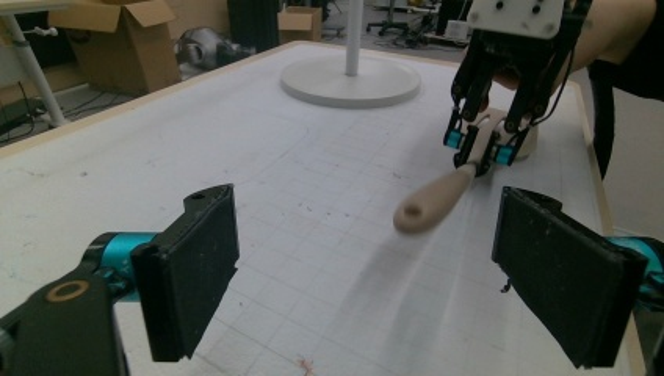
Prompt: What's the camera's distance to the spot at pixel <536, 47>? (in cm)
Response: 24.2 cm

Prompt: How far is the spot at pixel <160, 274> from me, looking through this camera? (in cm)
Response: 6.4 cm

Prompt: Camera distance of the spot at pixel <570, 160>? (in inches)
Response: 13.5 in

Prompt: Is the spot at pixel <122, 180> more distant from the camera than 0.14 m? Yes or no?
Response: Yes

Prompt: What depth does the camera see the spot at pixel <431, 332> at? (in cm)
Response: 18.6 cm

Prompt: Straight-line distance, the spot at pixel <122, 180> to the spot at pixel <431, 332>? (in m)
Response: 0.278 m

